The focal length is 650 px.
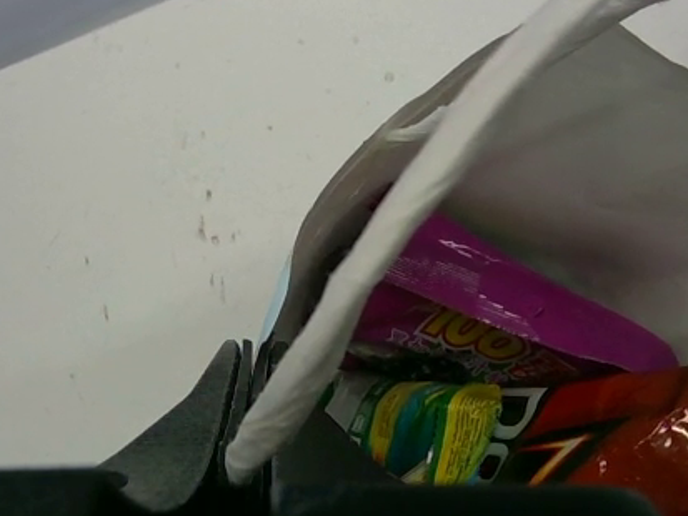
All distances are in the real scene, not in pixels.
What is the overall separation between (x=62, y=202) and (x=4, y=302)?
92 mm

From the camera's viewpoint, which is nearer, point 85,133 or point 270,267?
point 270,267

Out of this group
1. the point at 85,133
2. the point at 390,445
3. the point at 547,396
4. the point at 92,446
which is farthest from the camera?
the point at 85,133

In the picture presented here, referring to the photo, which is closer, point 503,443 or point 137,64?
point 503,443

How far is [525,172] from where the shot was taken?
0.23m

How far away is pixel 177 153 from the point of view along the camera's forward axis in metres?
0.51

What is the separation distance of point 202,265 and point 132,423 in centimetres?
12.2

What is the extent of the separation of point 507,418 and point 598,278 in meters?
0.07

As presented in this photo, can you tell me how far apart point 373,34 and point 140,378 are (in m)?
0.32

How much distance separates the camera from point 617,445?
22.7 cm

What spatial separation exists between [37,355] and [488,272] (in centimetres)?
36.3

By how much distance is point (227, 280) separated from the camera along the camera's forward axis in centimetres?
46.4

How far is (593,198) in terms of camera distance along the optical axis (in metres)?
0.23

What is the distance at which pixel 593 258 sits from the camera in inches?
10.48

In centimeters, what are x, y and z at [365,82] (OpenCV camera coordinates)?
(1.6, -13.5, 50.6)

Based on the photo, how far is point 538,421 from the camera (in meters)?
0.26

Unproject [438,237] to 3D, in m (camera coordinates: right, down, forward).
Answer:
(0.035, -0.008, 0.251)

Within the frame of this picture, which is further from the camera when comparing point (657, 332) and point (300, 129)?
point (300, 129)

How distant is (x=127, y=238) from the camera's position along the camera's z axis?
0.49m

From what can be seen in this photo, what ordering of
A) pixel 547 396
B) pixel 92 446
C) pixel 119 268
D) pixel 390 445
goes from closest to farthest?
1. pixel 547 396
2. pixel 390 445
3. pixel 92 446
4. pixel 119 268

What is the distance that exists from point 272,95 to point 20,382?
0.958 feet

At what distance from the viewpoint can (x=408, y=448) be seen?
27.5 centimetres

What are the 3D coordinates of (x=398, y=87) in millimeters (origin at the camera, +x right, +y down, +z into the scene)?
(40, -128, 500)
